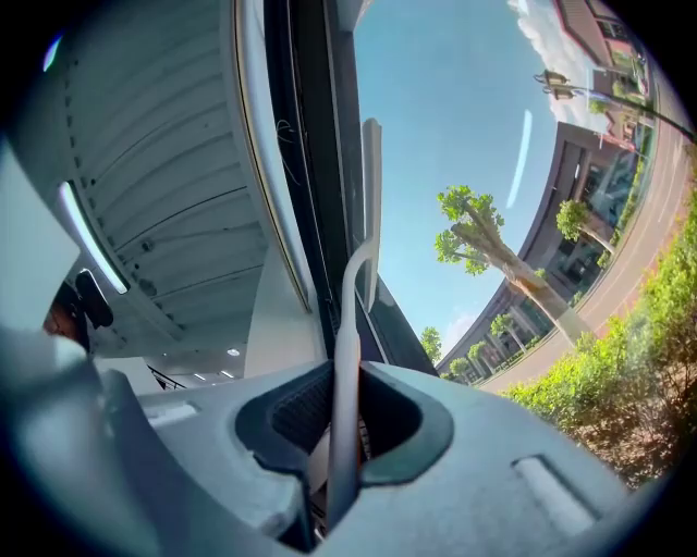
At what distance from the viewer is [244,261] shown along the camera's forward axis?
133.8 cm

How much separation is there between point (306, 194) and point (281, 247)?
11.2cm

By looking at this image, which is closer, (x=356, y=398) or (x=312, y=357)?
(x=356, y=398)

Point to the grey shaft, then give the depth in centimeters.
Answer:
[346, 358], 10.0 centimeters

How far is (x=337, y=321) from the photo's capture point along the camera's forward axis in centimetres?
38.0

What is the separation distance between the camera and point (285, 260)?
0.325m

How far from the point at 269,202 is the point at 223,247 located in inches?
53.17

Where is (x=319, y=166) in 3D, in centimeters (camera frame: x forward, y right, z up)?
(25.1, -5.3, 20.2)

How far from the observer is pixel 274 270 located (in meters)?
0.653

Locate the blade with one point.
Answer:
(373, 196)

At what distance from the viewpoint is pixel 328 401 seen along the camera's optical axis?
0.089 metres

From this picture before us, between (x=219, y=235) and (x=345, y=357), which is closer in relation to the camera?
(x=345, y=357)

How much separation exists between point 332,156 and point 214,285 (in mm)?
1760

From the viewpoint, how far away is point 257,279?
1.485 metres

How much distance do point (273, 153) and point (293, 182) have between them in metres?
0.058

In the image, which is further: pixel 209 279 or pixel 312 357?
pixel 209 279

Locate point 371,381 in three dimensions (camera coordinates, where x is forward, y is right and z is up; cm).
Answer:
(8.8, 1.3, -5.8)

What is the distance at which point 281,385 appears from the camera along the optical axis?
2.81 inches

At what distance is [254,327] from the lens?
17.78 inches
